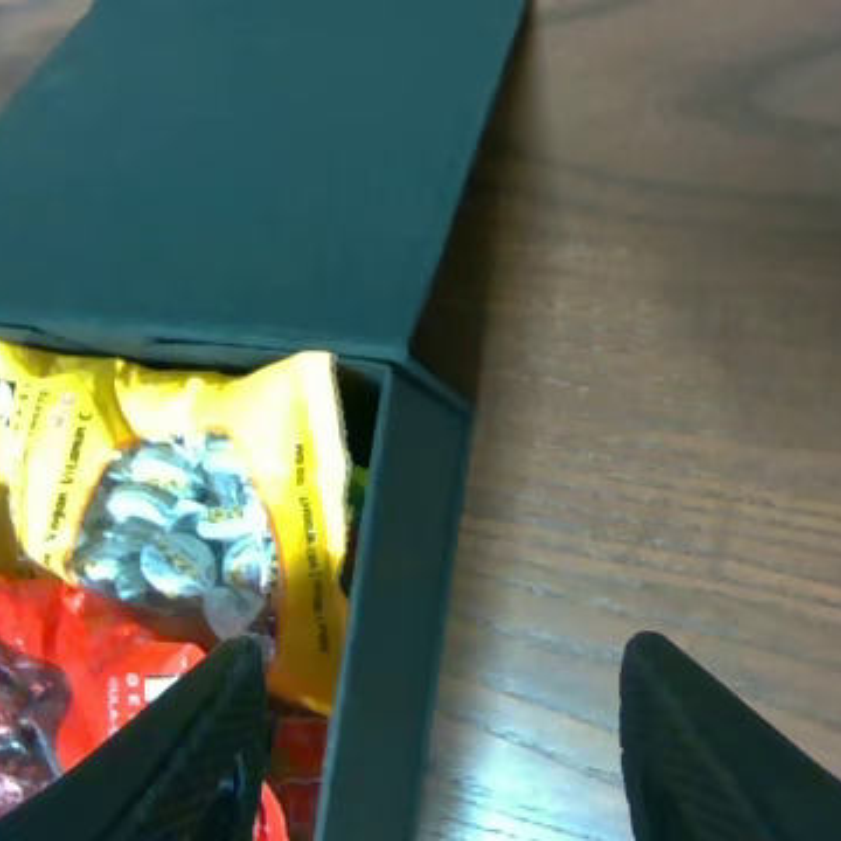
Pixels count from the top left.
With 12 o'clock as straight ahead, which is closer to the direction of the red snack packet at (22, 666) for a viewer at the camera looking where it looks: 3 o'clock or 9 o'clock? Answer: 9 o'clock
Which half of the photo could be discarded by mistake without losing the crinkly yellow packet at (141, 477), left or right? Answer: right
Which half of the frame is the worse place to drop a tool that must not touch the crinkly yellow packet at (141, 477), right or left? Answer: left
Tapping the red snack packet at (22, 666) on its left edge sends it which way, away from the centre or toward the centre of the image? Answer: toward the centre
